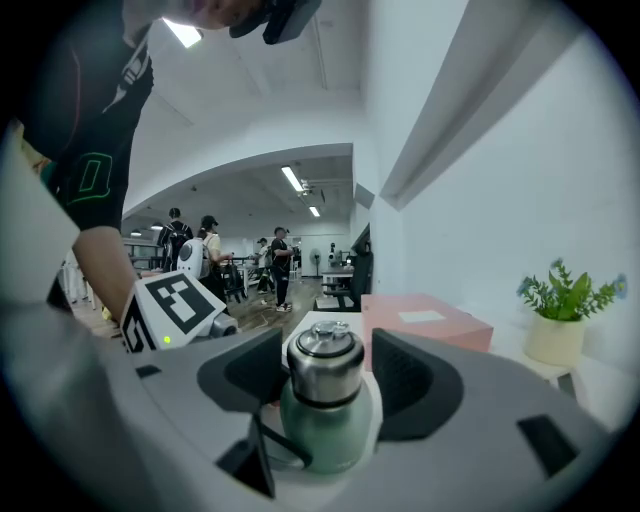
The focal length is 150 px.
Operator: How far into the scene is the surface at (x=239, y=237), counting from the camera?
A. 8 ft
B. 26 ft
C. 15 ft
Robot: C.
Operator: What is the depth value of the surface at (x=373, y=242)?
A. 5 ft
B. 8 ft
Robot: A.
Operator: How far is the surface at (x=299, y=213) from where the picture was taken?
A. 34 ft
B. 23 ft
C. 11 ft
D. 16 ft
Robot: D.
